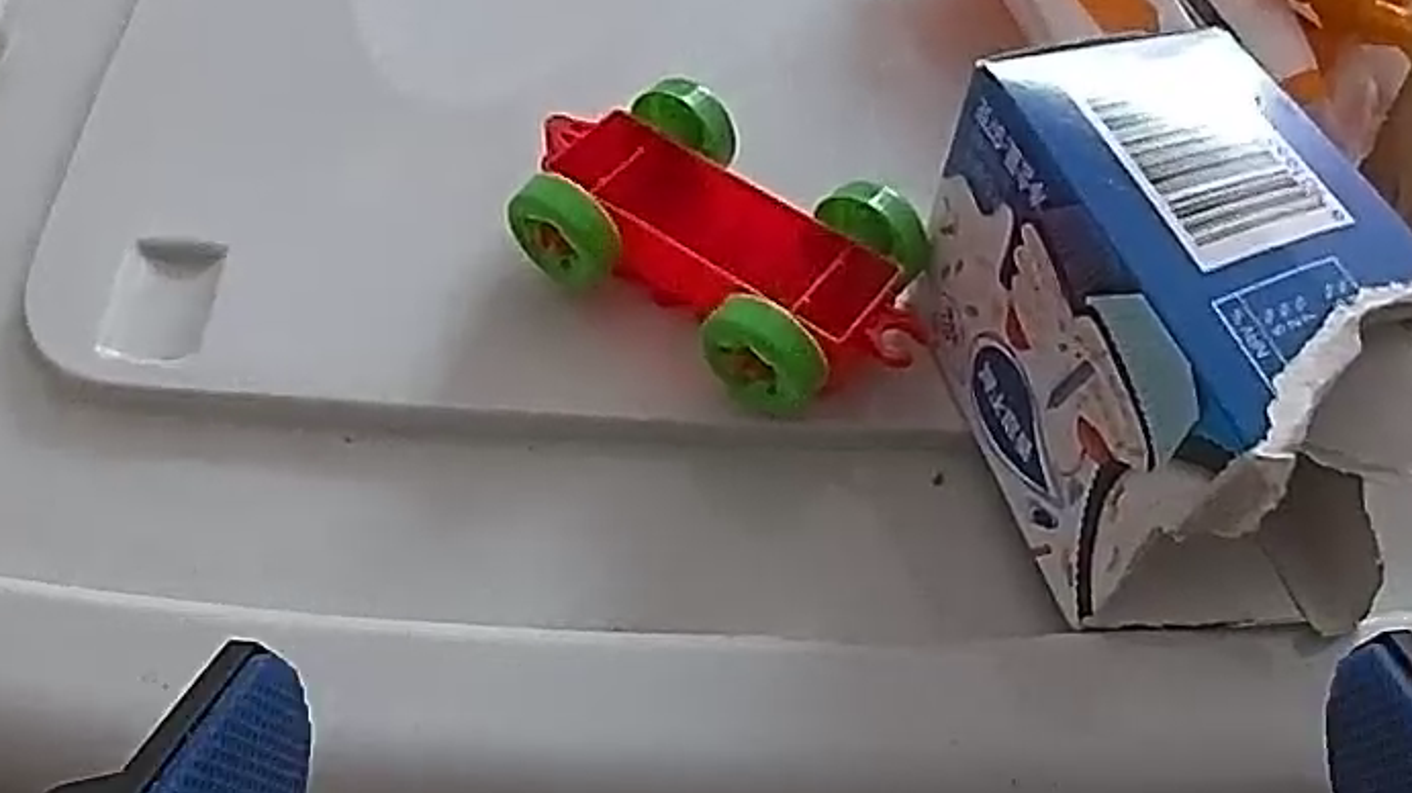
(1) Need depth of the grey storage-bin lid @ (x=246, y=579) from the camera. Answer in cm.
Solution: 17.3
(2) Find the torn blue carton and give the pixel.
Solution: (x=1155, y=303)
(3) At which pixel can you see the red toy cart, and how far away, in cm?
Solution: (x=716, y=262), 20.0 cm
